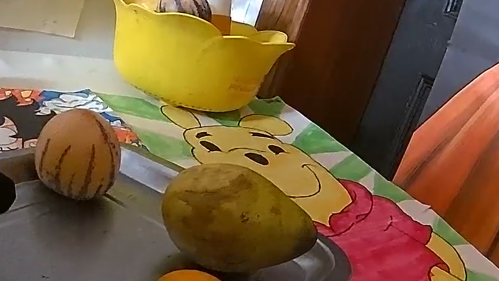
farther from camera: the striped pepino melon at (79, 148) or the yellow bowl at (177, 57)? the yellow bowl
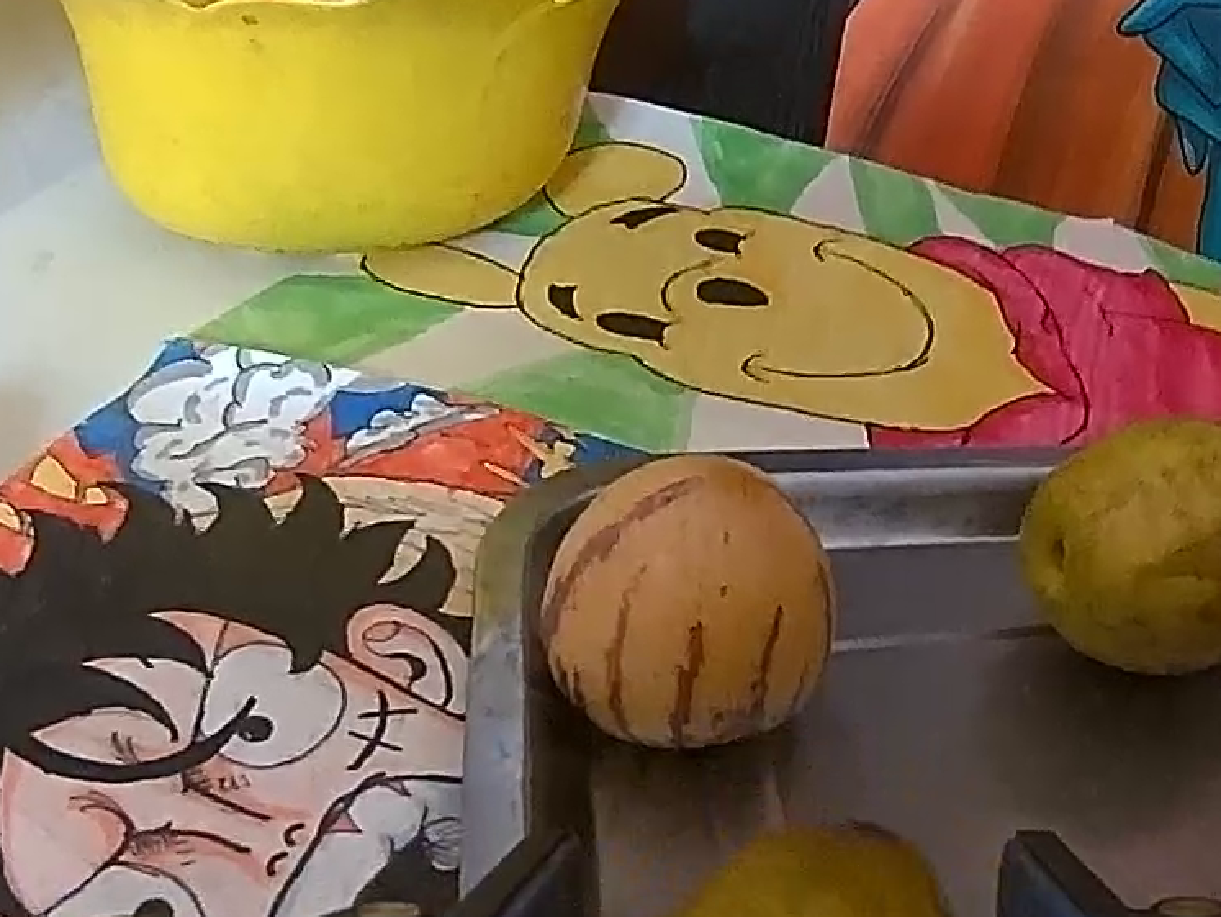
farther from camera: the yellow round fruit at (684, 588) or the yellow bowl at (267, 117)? the yellow bowl
